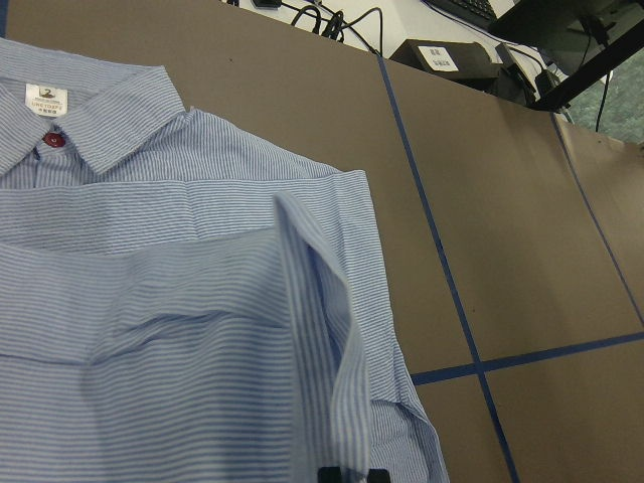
The estimated depth of the point at (238,109) from the camera is 431 mm.
Between the point at (582,348) and the point at (52,165), the distance is 595 mm.
Relative to the camera, the point at (604,197) sits at a depth of 828 mm.
Between the point at (582,348) and the point at (470,74), the one more in the foreground is the point at (582,348).
Of the point at (544,456) and the point at (52,165), the more remote from the camera is the point at (544,456).
The camera is separated from the point at (127,50) by 388 mm.
